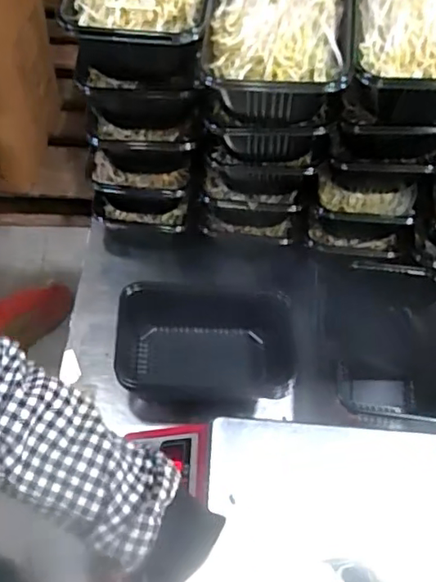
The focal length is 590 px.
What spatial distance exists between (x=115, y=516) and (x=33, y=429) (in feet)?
0.24

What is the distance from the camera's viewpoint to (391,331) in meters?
0.69

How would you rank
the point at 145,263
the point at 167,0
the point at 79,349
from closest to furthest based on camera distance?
the point at 167,0 → the point at 79,349 → the point at 145,263

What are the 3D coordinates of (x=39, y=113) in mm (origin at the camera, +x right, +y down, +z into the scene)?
(-467, -453, 1519)

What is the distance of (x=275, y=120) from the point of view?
0.52 m

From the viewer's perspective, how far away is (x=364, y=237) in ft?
2.32

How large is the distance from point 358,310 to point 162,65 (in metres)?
0.34

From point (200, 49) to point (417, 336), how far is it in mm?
397

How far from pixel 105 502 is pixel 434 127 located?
0.42 metres

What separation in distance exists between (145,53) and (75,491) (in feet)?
1.13

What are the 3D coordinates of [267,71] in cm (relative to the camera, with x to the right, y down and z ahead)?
(3.6, -17.1, 48.4)

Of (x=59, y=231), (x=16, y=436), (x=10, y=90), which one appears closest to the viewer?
(x=16, y=436)

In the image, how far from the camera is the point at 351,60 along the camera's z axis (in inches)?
19.14

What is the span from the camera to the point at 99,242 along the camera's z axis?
29.11 inches

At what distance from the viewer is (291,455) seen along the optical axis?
519mm

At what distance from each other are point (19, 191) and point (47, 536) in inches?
48.94

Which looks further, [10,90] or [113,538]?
[10,90]

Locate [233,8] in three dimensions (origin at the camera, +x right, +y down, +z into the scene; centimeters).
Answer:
(1.0, -22.9, 50.5)

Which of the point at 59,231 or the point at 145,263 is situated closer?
the point at 145,263

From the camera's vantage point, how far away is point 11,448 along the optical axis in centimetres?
33.2

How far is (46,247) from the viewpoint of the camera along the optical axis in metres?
1.71

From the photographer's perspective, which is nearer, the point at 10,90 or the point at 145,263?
the point at 145,263

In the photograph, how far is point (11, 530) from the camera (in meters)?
0.52
